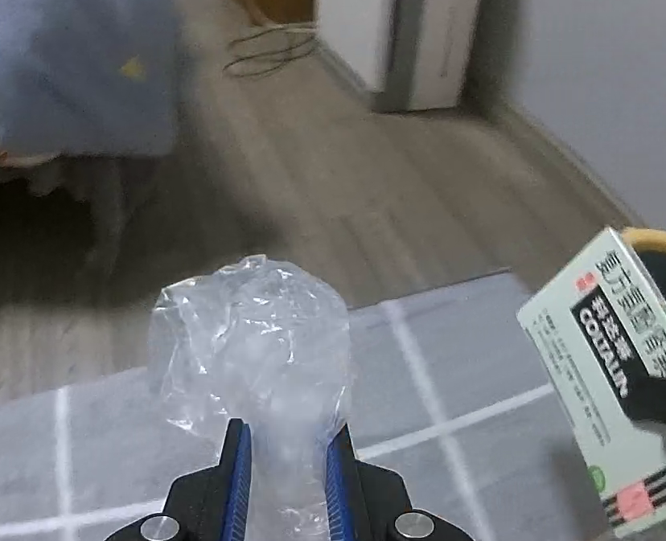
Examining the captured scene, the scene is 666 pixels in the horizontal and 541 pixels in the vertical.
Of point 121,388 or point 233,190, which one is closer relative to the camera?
point 121,388

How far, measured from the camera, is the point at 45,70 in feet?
1.536

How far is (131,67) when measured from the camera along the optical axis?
20.96 inches

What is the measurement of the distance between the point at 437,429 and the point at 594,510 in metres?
0.127

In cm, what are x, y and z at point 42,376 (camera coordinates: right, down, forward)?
(-37.7, 13.3, 55.2)

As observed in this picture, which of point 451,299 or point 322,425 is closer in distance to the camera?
point 322,425

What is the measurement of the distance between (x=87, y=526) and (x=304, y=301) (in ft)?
0.736

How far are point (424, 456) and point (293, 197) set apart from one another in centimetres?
59.8

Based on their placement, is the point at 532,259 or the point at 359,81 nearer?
the point at 532,259

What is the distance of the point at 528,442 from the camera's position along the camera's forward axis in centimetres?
30.4

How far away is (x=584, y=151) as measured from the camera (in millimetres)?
852

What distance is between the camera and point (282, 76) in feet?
3.818

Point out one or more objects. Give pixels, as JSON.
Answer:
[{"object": "crumpled clear plastic bag", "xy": [253, 343]}]

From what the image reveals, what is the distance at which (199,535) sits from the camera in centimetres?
7.2

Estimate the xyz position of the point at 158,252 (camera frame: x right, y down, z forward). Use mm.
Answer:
(-265, -31, 719)

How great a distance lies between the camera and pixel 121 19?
498 millimetres

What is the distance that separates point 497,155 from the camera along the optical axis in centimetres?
98.4

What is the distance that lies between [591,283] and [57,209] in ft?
2.734
